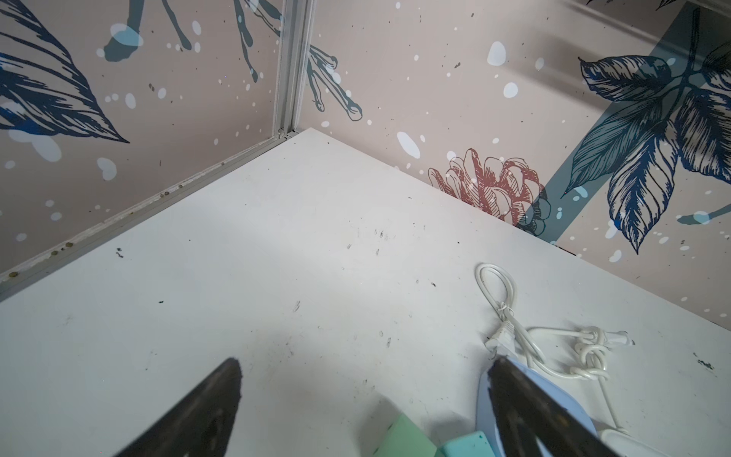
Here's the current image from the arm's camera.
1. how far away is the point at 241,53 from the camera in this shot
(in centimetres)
40.9
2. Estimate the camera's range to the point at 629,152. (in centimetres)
44.8
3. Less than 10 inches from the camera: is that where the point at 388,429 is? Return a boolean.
True
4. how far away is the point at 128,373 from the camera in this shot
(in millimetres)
182
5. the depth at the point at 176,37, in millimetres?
306
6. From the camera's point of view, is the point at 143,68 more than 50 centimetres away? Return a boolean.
False
